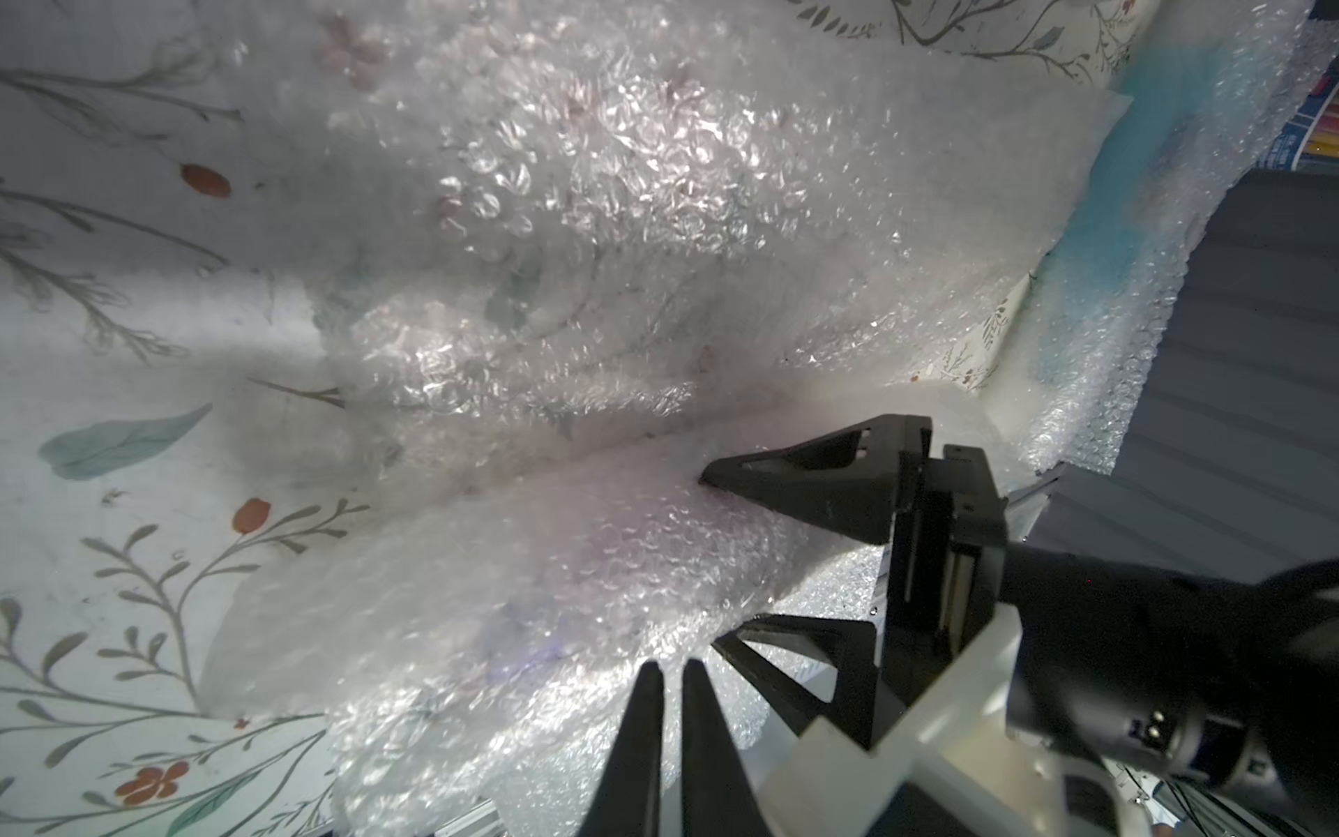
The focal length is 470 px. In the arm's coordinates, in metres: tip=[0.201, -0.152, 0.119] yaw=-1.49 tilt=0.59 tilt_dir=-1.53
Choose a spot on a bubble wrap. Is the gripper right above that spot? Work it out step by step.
Bubble wrap: at (1095, 303)
Going straight down, the gripper lands at: (510, 446)
Gap right in the picture ≈ 0.390 m
Gap up in the picture ≈ 0.001 m
Picture right, in the arm's axes = (cos(yaw), sin(yaw)) = (cos(-1.49), sin(-1.49)) = (0.081, -0.997)
Picture up, in the arm's axes = (-sin(yaw), cos(yaw)) = (0.997, 0.081)
Move = gap right · picture right + gap up · picture up = 0.390 · (0.081, -0.997) + 0.001 · (0.997, 0.081) = (0.033, -0.389) m
Target = tip + move = (0.201, -0.152) + (0.033, -0.389) = (0.234, -0.541) m
Distance to move = √(0.033² + (-0.389)²) = 0.390 m
Lined up (within 0.02 m)? 0.390 ≥ 0.02, so no
